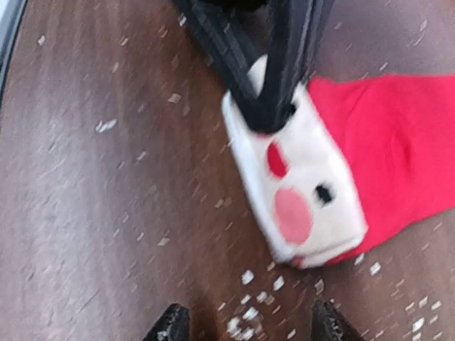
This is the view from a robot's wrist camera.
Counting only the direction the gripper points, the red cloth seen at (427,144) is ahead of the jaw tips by 8.8 cm.
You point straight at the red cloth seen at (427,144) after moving 9.8 cm right and 2.1 cm up.
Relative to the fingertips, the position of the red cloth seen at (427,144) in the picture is higher.
